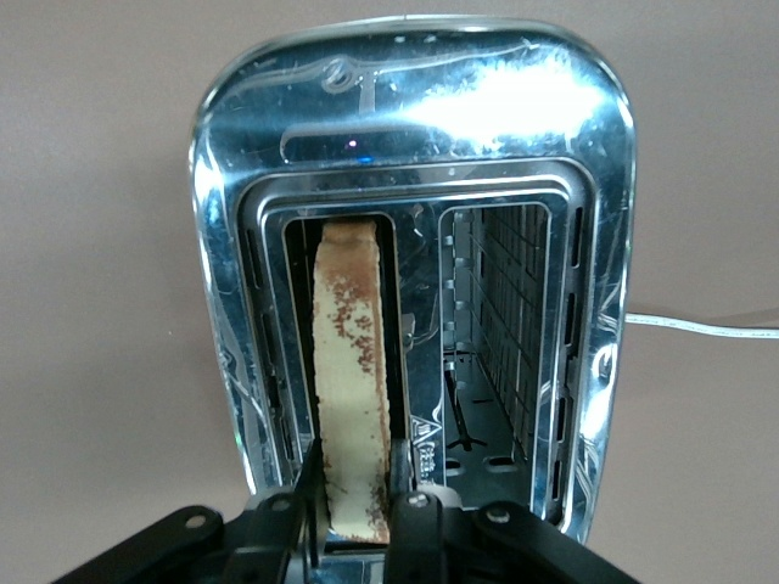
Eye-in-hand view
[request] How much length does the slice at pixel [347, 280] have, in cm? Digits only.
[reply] 10.1
